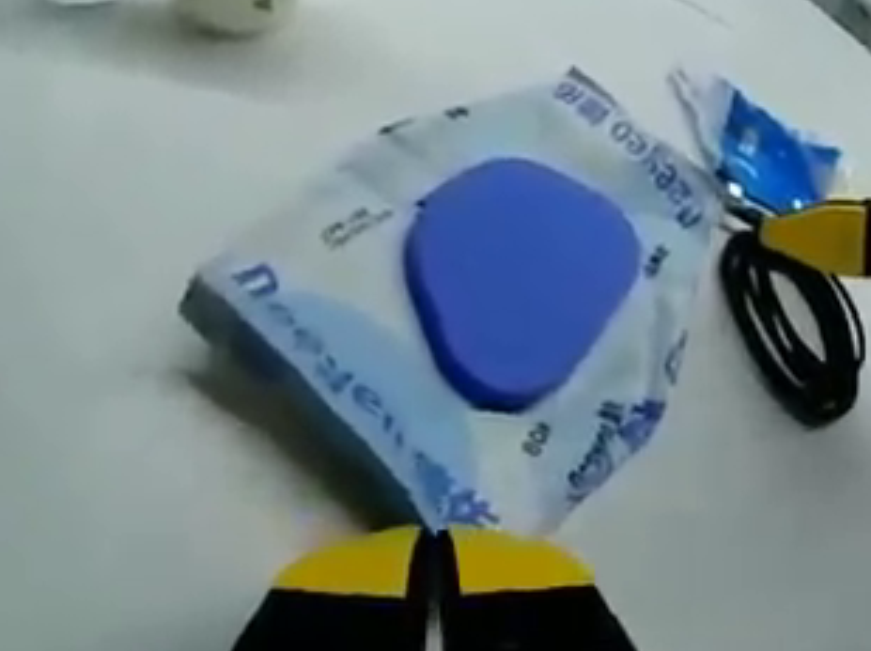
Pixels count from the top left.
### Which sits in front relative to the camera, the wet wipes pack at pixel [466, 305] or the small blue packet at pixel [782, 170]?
wet wipes pack

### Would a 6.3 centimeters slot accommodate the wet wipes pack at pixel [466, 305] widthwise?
no

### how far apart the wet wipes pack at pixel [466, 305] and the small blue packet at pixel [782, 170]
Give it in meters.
0.302

